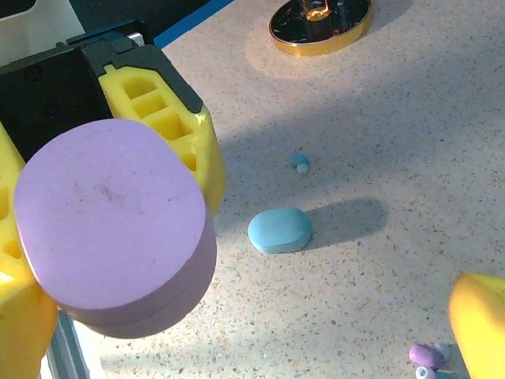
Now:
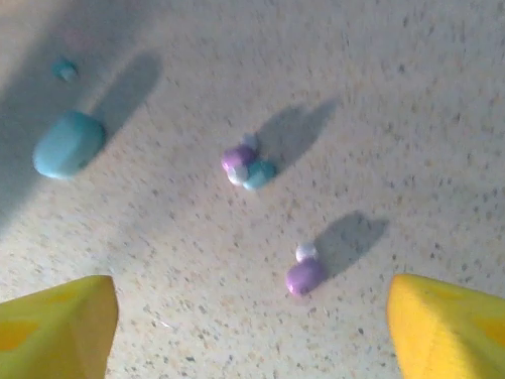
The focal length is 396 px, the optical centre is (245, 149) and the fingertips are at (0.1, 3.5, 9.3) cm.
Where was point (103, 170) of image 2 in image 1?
[295, 269]
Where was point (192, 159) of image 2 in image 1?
[379, 320]
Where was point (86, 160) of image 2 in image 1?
[286, 251]
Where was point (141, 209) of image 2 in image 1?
[314, 326]
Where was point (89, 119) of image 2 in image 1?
[306, 221]
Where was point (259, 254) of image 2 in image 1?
out of view
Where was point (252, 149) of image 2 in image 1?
[443, 358]
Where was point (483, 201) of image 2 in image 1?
out of view
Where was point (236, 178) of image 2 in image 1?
[423, 378]
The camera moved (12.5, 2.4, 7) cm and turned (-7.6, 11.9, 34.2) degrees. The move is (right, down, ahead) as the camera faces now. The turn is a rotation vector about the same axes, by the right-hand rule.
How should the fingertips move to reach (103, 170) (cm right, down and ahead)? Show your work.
In image 1: (295, 269)
Lens distortion: small
Without the rotation = (295, 269) rotated by (7.6, -11.9, -34.2) degrees = (258, 192)
Parallax in x = 258 - 103 = 155 px
Pixels from centre = 258 - 245 = 13 px
Depth = (focal length * move right - pixels from centre * move ahead) / parallax = (396 * 12.5 - 13 * 7) / 155 = (4950 - 91) / 155 = 4859 / 155 = 31.3 cm
Right of the camera = (x - centre x) * depth / focal length = (103 - 245) * 31.3 / 396 = -11.2 cm
Down from the camera = (y - centre y) * depth / focal length = (170 - 149) * 31.3 / 396 = 1.7 cm
From the fingertips = (right, down, depth) - fingertips = (-11.2, 1.7, 31.3) - (0.1, 3.5, 9.3) = (-11.3, -1.8, 22.0) cm
If I closed now, would that point be between the fingertips? no
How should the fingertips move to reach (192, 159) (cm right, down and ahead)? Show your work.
In image 1: (379, 320)
Lens distortion: small
Without the rotation = (379, 320) rotated by (7.6, -11.9, -34.2) degrees = (344, 184)
Parallax in x = 344 - 192 = 152 px
Pixels from centre = 344 - 245 = 99 px
Depth = (focal length * move right - pixels from centre * move ahead) / parallax = (396 * 12.5 - 99 * 7) / 152 = (4950 - 693) / 152 = 4257 / 152 = 28.0 cm
Right of the camera = (x - centre x) * depth / focal length = (192 - 245) * 28.0 / 396 = -3.7 cm
Down from the camera = (y - centre y) * depth / focal length = (159 - 149) * 28.0 / 396 = 0.7 cm
From the fingertips = (right, down, depth) - fingertips = (-3.7, 0.7, 28.0) - (0.1, 3.5, 9.3) = (-3.8, -2.8, 18.7) cm
If I closed now, would that point be between the fingertips? no
